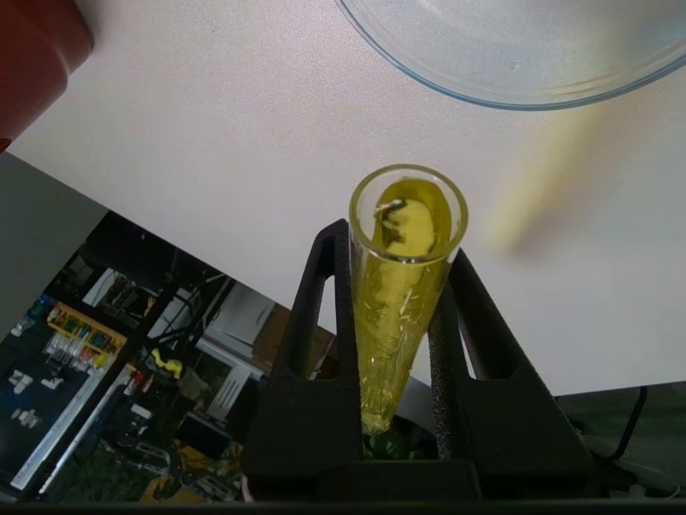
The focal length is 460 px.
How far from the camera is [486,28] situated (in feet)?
0.40

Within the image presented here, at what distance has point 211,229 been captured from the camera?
15.57 inches

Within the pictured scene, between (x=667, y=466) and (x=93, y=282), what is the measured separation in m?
3.15

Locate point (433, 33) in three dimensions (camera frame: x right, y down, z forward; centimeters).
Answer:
(2.4, -5.8, 11.9)

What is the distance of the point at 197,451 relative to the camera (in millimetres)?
2544

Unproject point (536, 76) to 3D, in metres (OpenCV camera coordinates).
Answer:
(0.047, -0.044, 0.112)

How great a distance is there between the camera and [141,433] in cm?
232.3

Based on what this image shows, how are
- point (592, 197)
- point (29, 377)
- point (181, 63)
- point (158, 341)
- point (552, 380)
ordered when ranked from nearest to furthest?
point (592, 197)
point (181, 63)
point (552, 380)
point (158, 341)
point (29, 377)

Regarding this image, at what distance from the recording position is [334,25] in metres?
0.17

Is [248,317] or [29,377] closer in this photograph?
[248,317]

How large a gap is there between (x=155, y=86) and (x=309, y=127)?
98 millimetres

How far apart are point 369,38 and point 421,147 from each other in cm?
9.0

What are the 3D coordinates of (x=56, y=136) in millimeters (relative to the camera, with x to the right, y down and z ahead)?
(-235, -99, 377)

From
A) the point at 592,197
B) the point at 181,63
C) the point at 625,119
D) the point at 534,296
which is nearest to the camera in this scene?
the point at 625,119

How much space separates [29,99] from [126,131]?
10.3 centimetres

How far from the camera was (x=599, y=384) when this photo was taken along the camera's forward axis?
30.5 centimetres

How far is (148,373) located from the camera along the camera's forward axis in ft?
6.30

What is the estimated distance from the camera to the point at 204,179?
0.32m

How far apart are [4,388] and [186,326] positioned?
2395 mm

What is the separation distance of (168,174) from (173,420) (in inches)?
97.56

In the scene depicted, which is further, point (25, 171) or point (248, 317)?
point (248, 317)

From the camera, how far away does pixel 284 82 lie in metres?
0.20

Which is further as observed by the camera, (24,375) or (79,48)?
(24,375)
